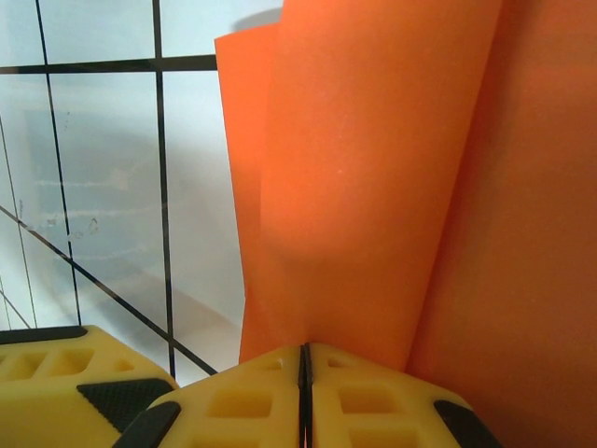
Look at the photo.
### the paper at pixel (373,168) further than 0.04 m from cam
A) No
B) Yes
B)

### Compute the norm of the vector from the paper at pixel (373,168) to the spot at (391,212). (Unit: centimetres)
0.9 cm.

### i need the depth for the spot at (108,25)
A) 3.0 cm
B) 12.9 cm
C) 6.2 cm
B)

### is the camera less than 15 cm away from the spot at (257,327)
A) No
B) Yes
B)

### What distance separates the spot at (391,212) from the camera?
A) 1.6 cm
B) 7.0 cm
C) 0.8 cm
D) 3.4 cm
B)

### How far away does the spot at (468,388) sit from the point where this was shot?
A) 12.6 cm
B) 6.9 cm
B)

